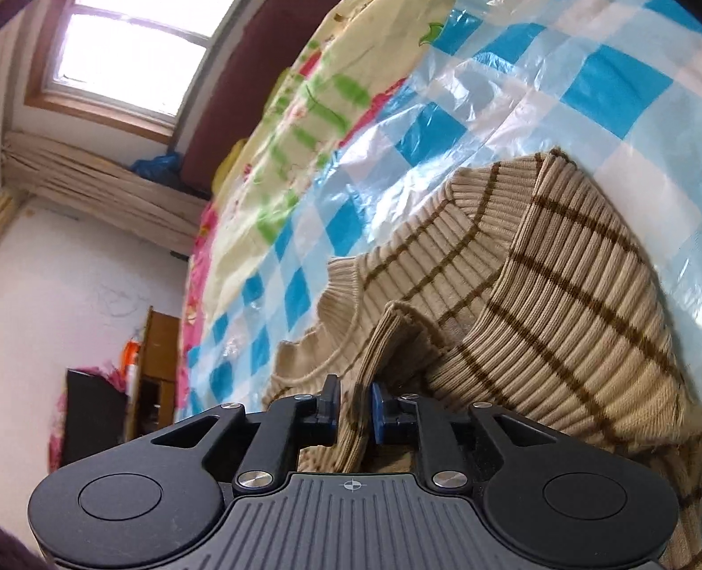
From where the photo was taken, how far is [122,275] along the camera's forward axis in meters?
1.94

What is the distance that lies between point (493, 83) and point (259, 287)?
1.303 feet

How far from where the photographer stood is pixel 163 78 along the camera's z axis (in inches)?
66.54

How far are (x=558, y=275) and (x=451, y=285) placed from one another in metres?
0.07

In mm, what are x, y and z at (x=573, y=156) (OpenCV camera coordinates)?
(116, -69, 136)

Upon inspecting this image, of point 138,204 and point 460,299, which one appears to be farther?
point 138,204

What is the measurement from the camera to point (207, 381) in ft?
1.62

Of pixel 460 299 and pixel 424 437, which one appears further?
pixel 460 299

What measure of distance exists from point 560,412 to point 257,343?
1.285 feet

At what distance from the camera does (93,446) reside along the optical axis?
1121mm

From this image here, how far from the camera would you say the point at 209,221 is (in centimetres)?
115.6

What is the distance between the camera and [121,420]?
129.9cm

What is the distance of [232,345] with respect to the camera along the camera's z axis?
482mm

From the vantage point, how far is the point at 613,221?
10.2 centimetres

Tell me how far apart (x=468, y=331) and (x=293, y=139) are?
1.396ft

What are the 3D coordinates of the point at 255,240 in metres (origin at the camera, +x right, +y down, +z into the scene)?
(-0.156, -0.074, 0.527)

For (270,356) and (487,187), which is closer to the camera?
(487,187)
